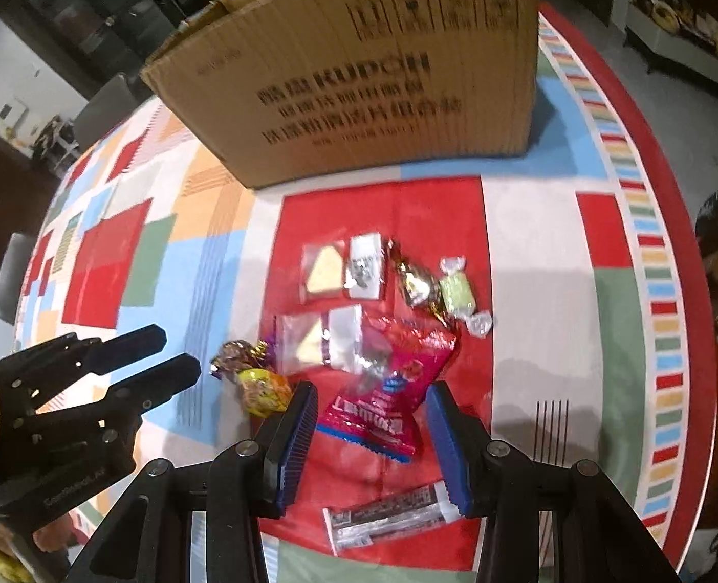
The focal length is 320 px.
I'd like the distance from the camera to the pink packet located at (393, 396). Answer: Approximately 0.154 metres
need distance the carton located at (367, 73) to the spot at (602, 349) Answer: Approximately 0.213 metres
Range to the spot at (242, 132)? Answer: Approximately 0.193 metres
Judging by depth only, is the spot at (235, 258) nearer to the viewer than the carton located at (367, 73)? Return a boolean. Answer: False
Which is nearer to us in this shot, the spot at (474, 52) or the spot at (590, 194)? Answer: The spot at (474, 52)
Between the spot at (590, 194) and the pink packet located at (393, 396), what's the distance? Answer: Approximately 0.197 metres
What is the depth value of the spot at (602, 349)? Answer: Approximately 0.147 metres
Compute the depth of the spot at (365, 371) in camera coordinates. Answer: Approximately 0.170 metres
